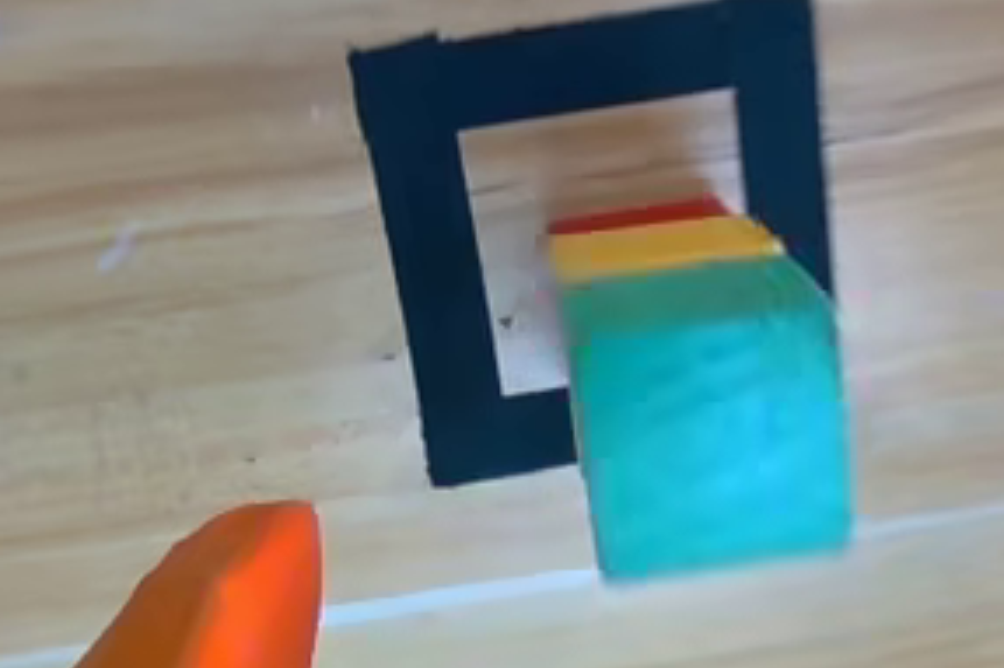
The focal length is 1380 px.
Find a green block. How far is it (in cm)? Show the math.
Pixel: (704, 368)
Edge pixels: (690, 265), (730, 564)
Apparent span = √((730 - 690)² + (564 - 265)²) = 302 px
Actual span ≈ 4.9 cm
Depth = focal length × actual span / apparent span = 1380 × 4.9 / 302 = 22.4 cm
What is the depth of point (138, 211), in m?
0.305
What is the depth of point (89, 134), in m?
0.299
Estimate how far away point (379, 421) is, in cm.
32.7
